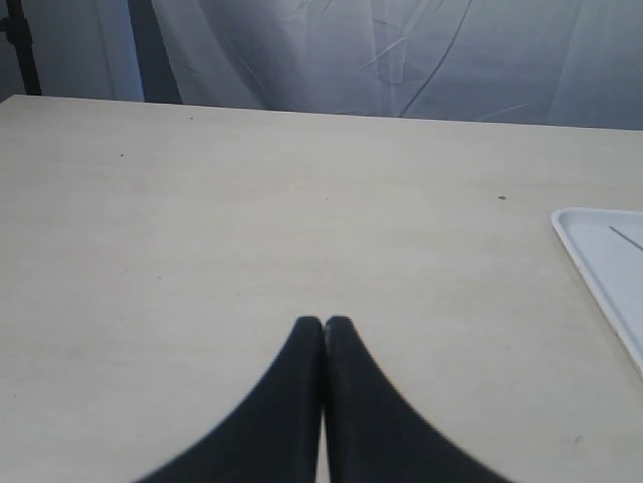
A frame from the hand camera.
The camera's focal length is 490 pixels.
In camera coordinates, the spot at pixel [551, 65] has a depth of 78.0 cm.
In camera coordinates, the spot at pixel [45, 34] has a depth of 80.4 cm.
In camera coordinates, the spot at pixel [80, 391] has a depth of 30.2 cm.
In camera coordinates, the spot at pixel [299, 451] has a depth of 6.6 cm.
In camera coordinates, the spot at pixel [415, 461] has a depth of 6.3 cm.
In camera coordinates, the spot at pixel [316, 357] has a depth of 9.5 cm.
